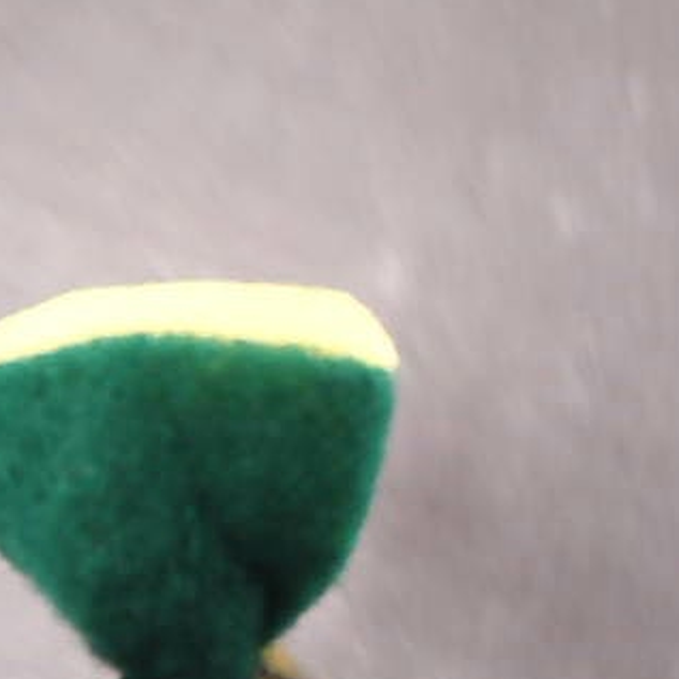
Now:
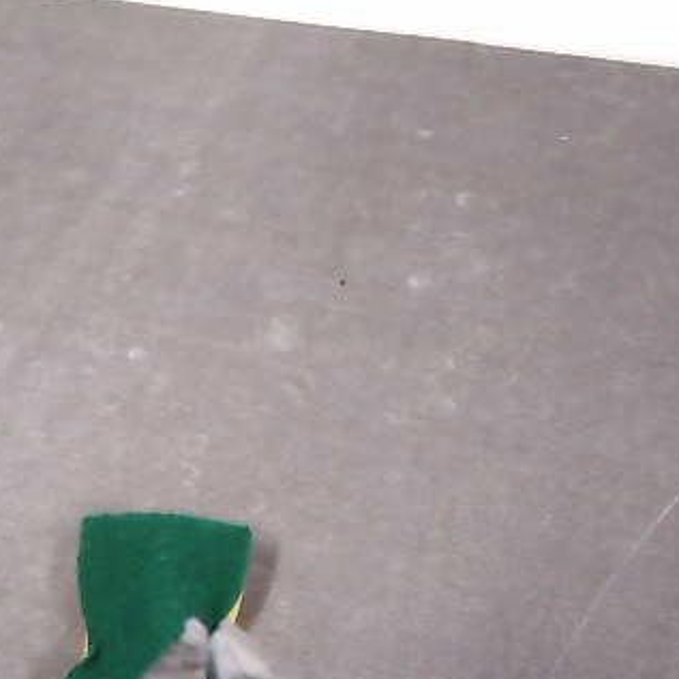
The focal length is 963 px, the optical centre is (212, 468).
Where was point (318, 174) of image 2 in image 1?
[464, 29]
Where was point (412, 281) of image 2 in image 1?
[562, 214]
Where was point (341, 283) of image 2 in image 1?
[475, 206]
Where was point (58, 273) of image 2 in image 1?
[129, 147]
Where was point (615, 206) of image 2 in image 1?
out of view
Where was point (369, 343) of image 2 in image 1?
[498, 301]
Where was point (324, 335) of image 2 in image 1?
[446, 282]
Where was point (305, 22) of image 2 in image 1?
out of view
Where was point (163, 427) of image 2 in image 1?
hidden
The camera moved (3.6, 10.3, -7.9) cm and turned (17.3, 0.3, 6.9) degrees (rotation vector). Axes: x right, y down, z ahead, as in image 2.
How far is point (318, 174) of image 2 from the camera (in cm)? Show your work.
Match in image 1: (464, 29)
Lens distortion: small
Corrected for the turn = (464, 29) rotated by (-17.3, -0.3, -6.9) degrees = (404, 322)
Disparity in y = 322 - 174 = 148 px
Pixels from centre = 322 - 468 = -146 px
Depth = (focal length × move down - pixels from centre × move ahead) / disparity = (963 × 10.3 - (-146) × (-7.9)) / 148 = (9918.9 - 1153.4) / 148 = 8765.5 / 148 = 59.2 cm
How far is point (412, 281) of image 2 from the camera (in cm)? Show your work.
Match in image 1: (562, 214)
Lens distortion: small
Corrected for the turn = (562, 214) rotated by (-17.3, -0.3, -6.9) degrees = (529, 472)
Disparity in y = 472 - 281 = 191 px
Pixels from centre = 472 - 468 = 4 px
Depth = (focal length × move down - pixels from centre × move ahead) / disparity = (963 × 10.3 - 4 × (-7.9)) / 191 = (9918.9 - (-31.6)) / 191 = 9950.5 / 191 = 52.1 cm
